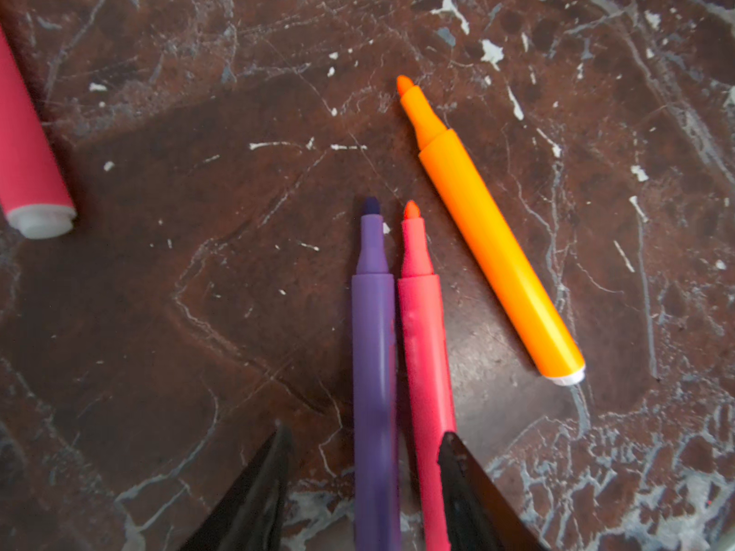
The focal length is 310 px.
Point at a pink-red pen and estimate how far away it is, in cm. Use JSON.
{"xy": [425, 344], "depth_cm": 10.7}
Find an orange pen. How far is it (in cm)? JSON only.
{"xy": [492, 228], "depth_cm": 11.1}
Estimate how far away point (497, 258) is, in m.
0.113
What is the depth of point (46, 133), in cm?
10.3
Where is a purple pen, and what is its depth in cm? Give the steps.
Pixel: (373, 344)
Edge pixels: (352, 375), (395, 374)
Size in pixels = √((395 − 352)² + (375 − 374)²) = 43 px
Physical size ≈ 1.5 cm
Depth = focal length × physical size ÷ size in pixels = 310 × 1.5 ÷ 43 = 10.8 cm
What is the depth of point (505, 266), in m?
0.113
